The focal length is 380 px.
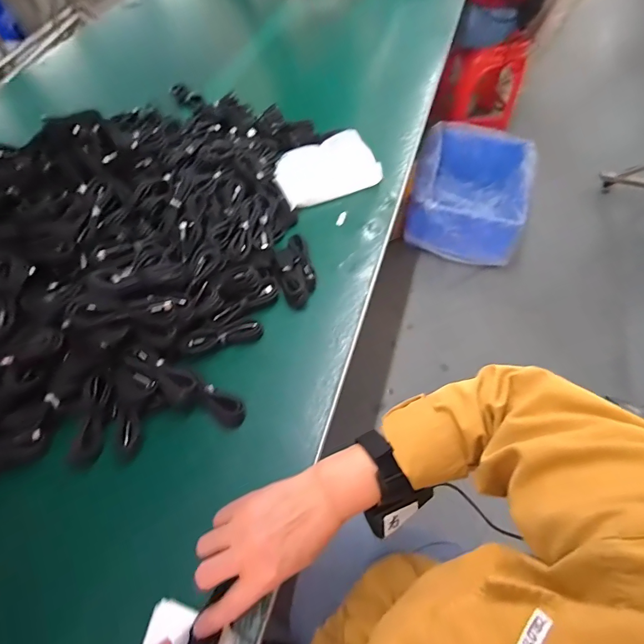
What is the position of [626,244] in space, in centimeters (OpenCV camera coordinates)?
(122.9, -31.3, 152.0)

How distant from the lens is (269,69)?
144.6cm

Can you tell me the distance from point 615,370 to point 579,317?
0.23 m

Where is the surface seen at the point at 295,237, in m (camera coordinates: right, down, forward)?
(-0.043, -0.135, 0.604)

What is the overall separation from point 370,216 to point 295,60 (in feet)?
3.64

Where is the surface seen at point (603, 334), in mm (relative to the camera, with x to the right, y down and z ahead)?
(1061, 47, 1420)

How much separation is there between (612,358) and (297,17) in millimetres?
1653

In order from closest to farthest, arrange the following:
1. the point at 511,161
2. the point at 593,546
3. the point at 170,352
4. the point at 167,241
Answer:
the point at 593,546 < the point at 170,352 < the point at 167,241 < the point at 511,161

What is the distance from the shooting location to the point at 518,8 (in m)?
1.51

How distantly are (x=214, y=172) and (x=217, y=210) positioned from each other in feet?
0.22

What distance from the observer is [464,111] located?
1896 mm

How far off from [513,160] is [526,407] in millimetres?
1650

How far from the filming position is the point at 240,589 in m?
0.31

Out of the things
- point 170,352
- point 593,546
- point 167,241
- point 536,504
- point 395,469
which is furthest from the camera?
point 167,241

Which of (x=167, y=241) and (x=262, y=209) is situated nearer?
(x=167, y=241)

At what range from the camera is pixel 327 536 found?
33.5 centimetres

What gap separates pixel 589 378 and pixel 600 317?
25.3 cm

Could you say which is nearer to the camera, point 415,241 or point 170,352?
point 170,352

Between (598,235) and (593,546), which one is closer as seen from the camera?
(593,546)

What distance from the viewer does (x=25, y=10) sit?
1.95 metres

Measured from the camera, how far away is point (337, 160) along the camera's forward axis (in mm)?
693

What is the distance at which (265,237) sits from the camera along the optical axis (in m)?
0.58

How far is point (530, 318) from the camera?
57.93 inches
